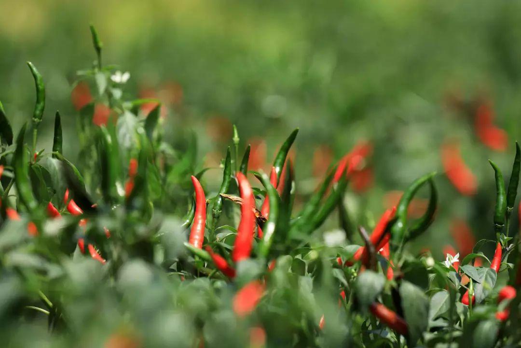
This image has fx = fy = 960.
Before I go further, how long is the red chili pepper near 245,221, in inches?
2.3in
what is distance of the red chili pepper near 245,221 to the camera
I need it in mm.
691mm
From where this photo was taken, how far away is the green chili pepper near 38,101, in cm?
77.9cm
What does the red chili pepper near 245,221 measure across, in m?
0.010m
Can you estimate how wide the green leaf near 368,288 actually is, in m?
0.018m
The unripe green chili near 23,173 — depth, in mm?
684mm
